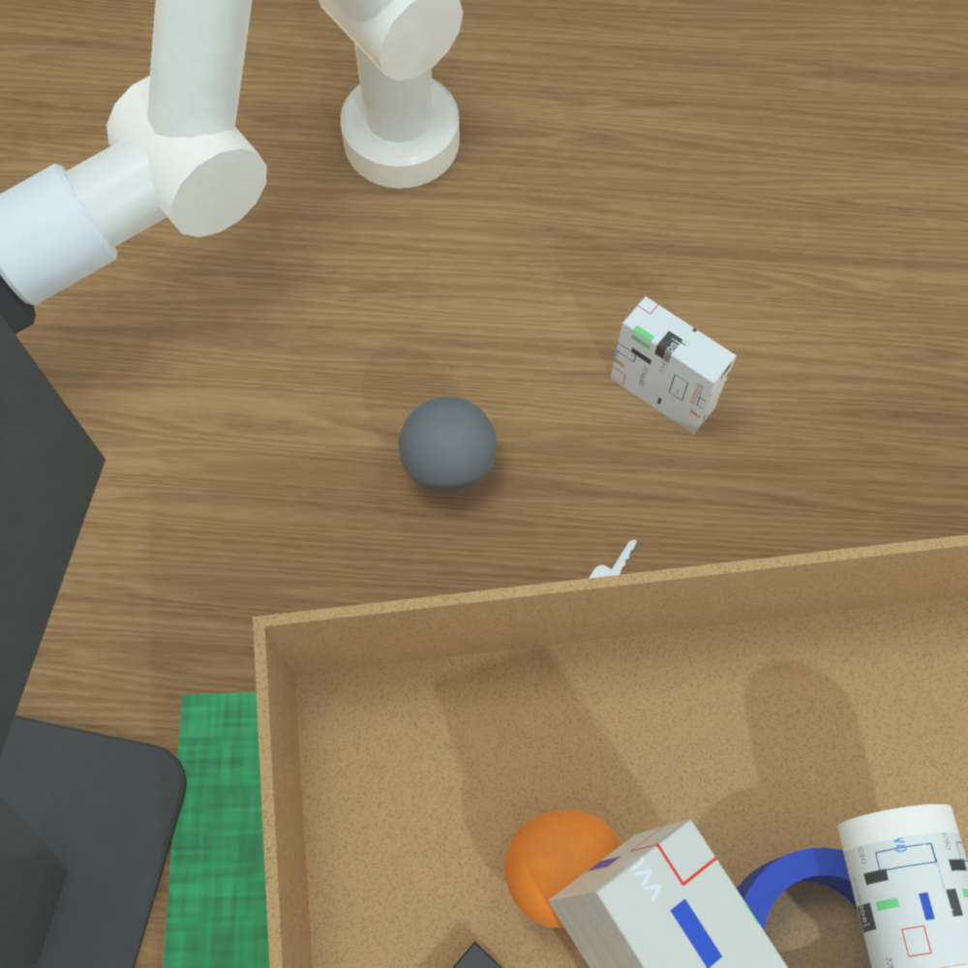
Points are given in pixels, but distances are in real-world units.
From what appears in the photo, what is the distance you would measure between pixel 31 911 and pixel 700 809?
401 mm

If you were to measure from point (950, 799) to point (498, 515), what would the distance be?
342 mm

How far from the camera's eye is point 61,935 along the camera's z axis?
71.0cm

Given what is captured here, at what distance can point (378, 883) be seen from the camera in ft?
2.390

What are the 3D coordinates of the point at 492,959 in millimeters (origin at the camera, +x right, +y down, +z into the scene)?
(5, 278, 696)

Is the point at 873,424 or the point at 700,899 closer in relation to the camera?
the point at 700,899

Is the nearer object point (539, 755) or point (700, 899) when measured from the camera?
point (700, 899)

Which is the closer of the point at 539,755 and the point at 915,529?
the point at 539,755

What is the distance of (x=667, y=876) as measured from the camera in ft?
1.981

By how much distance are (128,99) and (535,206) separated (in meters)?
0.323

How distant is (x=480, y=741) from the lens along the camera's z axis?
762mm

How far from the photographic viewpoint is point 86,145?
944 millimetres

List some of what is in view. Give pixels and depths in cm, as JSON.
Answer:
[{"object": "box", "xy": [671, 365], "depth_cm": 79.3}]

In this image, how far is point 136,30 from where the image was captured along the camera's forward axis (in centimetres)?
98.8

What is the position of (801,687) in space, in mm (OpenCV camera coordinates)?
(206, 133, 775)

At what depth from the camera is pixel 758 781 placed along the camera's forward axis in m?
0.753

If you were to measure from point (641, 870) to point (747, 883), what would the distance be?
0.435 ft

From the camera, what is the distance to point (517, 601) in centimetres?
68.4
